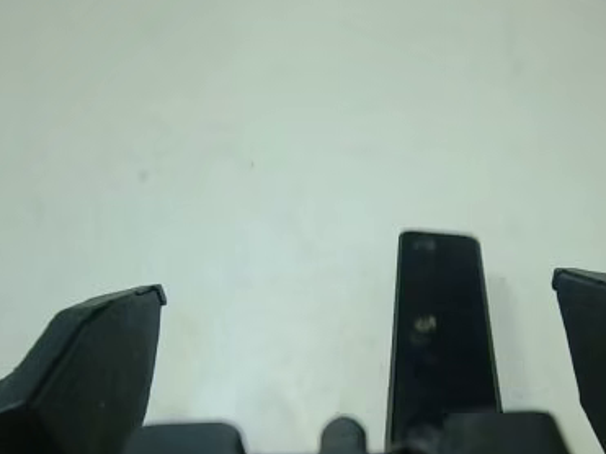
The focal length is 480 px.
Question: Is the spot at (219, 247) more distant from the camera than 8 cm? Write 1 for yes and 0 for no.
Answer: 1

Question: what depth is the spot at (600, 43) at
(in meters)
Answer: The depth is 0.40 m.

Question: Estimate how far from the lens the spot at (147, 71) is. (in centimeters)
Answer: Looks like 34 cm.

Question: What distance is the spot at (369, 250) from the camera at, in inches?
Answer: It's 7 in away.

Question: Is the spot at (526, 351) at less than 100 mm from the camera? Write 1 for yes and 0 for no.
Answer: 0

